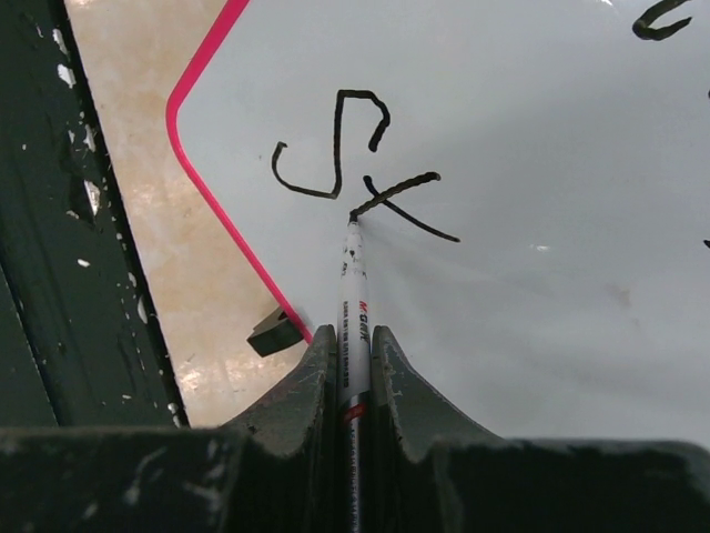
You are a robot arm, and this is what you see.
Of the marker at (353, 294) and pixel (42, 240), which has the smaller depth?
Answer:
The marker at (353, 294) is nearer.
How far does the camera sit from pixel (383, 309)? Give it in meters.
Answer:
0.204 meters, roughly.
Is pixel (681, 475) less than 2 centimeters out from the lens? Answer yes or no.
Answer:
No
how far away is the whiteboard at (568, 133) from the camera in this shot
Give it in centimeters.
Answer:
I'd estimate 12.6 centimeters.
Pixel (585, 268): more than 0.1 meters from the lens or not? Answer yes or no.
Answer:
Yes
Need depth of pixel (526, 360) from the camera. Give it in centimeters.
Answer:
17.3 centimeters or so.
